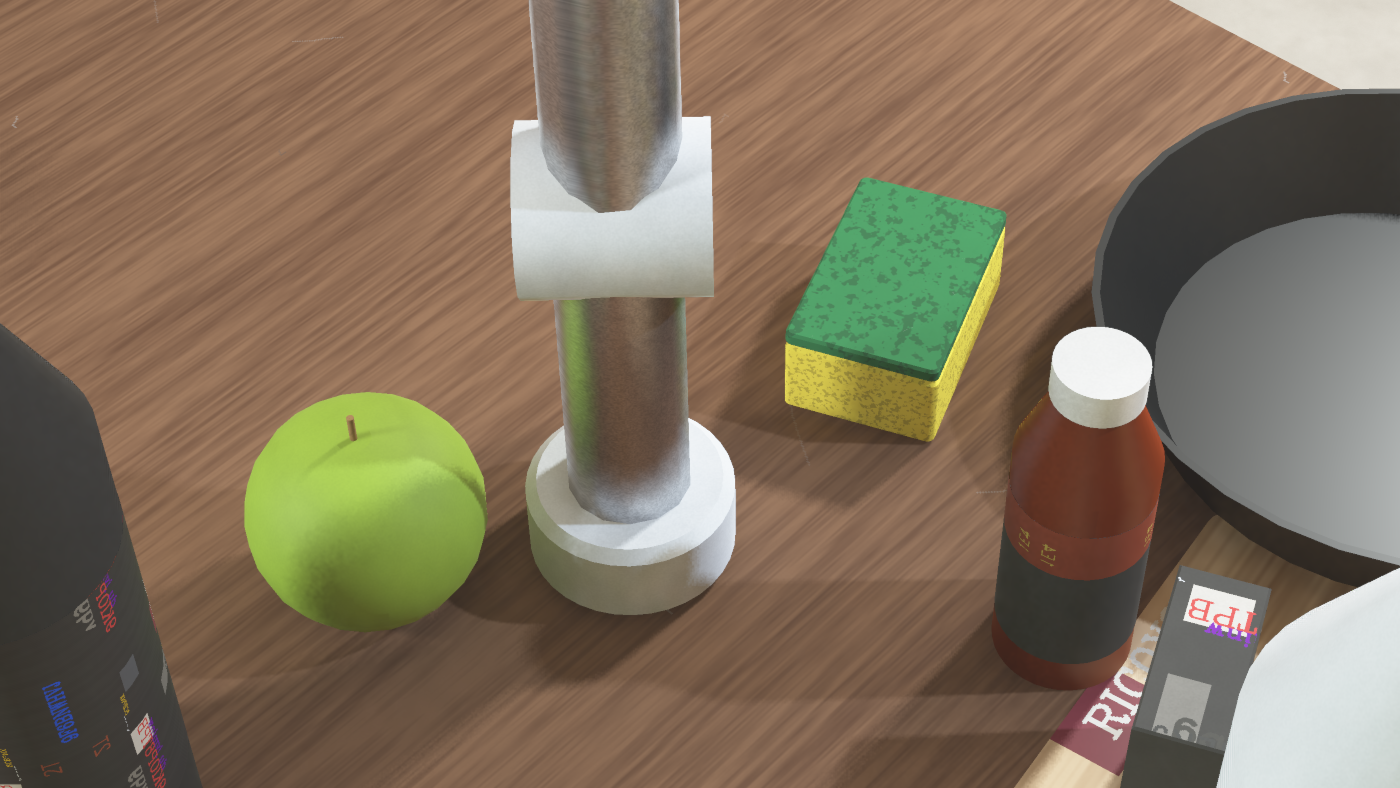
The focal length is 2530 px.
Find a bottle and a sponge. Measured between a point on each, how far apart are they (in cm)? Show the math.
Bottle: at (1079, 515), depth ≈ 78.0 cm
Sponge: at (894, 308), depth ≈ 91.4 cm
Offset across the image ≈ 8.3 cm
Depth offset = 91.4 − 78.0 = 13.4 cm
Distance = √(offset across the image² + depth offset²) = √(8.3² + 13.4²) = 15.8 cm
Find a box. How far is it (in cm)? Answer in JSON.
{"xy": [1194, 681], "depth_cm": 74.3}
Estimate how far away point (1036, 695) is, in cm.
84.6
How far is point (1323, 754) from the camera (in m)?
0.529
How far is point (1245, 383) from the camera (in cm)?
93.4
